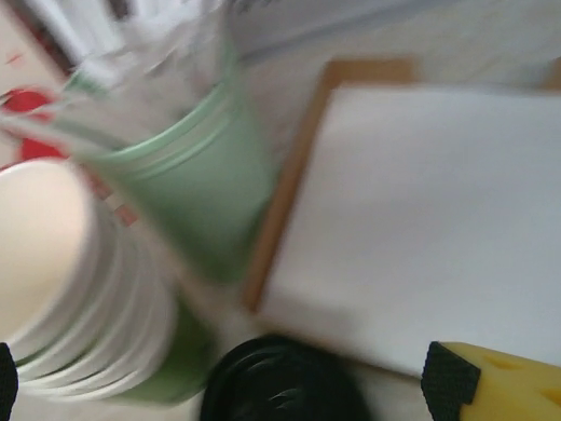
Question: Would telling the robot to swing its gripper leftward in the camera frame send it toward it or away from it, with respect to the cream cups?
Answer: Toward it.

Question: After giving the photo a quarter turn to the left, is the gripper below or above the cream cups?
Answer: Above.

